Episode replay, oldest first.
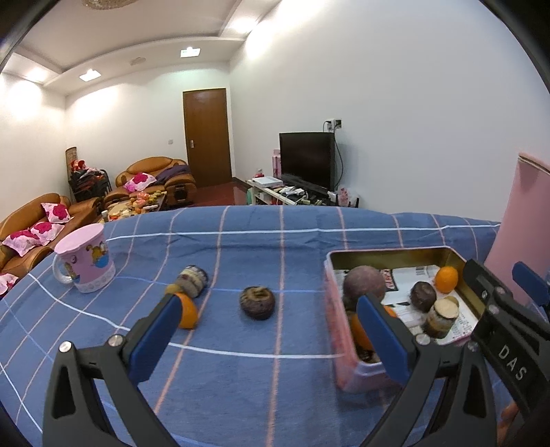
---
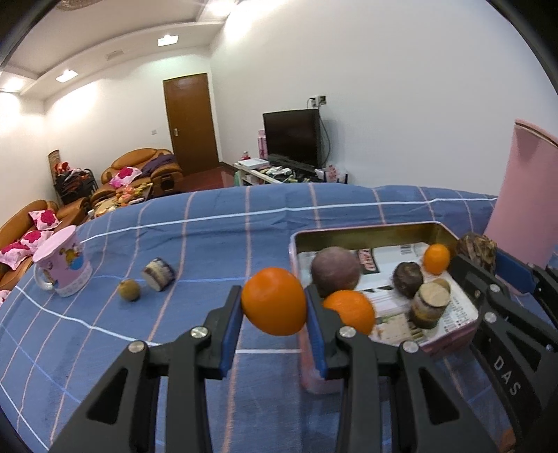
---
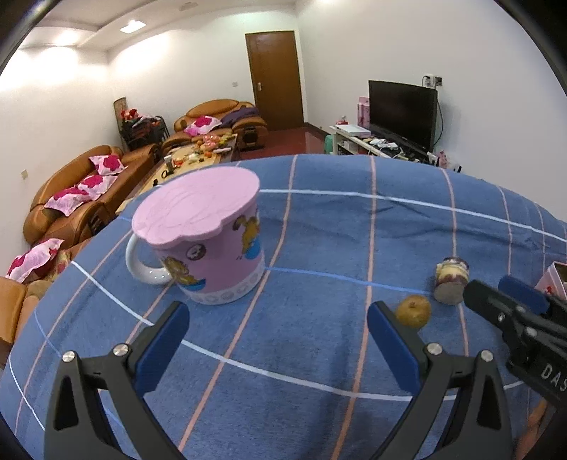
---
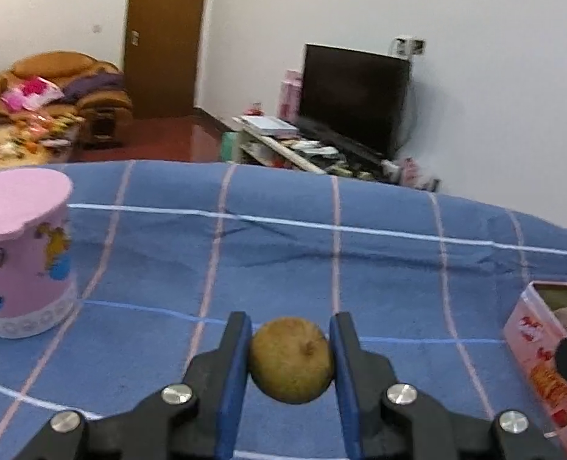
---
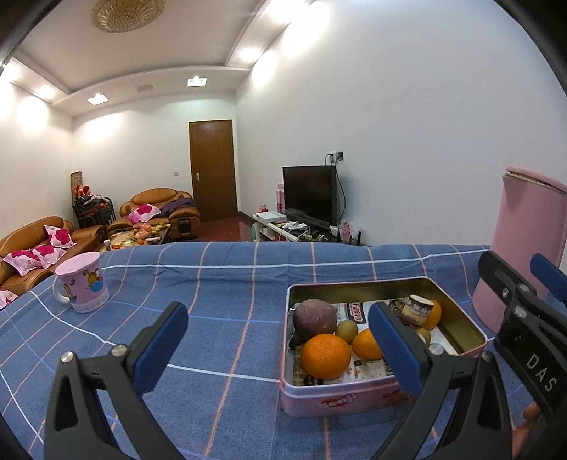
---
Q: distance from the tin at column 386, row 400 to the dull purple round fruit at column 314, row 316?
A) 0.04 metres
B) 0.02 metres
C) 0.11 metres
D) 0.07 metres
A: C
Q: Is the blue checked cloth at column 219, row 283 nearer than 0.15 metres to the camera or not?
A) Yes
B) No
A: B
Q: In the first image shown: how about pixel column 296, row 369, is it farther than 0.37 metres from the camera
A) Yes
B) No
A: B
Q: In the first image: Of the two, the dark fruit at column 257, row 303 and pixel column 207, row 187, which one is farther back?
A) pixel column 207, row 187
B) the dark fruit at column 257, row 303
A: A
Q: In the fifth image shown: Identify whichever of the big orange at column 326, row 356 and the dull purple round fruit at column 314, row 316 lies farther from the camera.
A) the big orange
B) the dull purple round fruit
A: B
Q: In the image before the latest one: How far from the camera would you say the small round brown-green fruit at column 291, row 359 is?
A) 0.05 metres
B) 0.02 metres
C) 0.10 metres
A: C
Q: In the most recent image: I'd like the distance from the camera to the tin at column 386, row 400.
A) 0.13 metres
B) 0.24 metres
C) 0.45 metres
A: A
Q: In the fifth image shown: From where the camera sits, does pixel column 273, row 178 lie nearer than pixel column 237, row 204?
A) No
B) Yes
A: B
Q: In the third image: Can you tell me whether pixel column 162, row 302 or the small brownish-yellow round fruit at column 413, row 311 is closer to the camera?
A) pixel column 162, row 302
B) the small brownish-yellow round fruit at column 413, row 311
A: B
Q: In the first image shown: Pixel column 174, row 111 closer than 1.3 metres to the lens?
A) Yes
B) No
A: B
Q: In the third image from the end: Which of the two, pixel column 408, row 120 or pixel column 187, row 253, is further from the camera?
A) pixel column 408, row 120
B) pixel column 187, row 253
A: A
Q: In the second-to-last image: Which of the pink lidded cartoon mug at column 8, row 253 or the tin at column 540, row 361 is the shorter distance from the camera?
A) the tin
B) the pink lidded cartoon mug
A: B
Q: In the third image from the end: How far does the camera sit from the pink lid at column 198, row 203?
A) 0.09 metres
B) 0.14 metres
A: B
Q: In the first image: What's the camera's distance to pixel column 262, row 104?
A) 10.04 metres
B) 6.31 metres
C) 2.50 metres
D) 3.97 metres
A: C
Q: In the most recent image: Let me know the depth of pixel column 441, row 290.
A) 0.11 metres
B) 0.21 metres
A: B
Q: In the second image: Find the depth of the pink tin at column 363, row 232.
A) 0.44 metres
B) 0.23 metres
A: B
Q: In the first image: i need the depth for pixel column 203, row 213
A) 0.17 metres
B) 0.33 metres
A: B
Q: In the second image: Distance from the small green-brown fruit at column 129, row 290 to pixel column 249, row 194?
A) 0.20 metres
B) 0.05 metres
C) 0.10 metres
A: A
